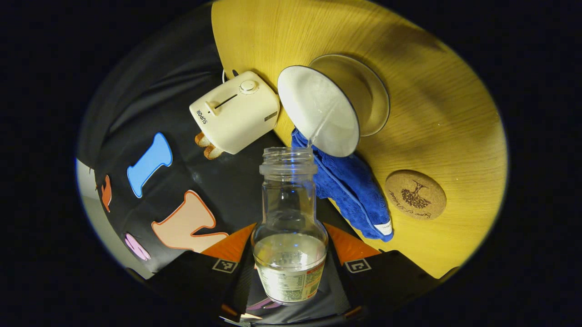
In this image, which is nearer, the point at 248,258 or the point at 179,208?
the point at 248,258

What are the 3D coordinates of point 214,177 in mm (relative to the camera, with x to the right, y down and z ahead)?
(-241, 40, 416)

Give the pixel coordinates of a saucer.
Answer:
[370, 97]

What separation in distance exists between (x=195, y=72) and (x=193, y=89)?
0.331 feet

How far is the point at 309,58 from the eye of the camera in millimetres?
118

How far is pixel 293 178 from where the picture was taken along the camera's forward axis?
3.40 inches

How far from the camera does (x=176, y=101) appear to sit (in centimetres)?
36.1

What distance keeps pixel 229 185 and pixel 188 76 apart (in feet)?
1.715

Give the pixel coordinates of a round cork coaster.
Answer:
[415, 194]

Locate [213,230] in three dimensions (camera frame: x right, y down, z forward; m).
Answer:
(-0.250, 0.238, 0.379)

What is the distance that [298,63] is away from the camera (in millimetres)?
132

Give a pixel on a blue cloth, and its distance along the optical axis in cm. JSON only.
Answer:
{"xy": [350, 191], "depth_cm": 22.8}

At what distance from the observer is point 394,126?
10.8cm

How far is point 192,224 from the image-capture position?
0.364m

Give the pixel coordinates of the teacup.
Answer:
(318, 111)

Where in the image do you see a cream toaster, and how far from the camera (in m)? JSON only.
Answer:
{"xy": [237, 111], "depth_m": 0.216}

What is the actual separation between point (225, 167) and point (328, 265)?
426mm

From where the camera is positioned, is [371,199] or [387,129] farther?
[371,199]

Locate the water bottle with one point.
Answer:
(289, 227)

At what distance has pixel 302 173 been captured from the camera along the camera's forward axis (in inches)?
3.42

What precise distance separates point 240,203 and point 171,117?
0.431 metres

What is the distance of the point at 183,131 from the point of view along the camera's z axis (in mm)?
396

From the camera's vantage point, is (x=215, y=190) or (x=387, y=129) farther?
(x=215, y=190)
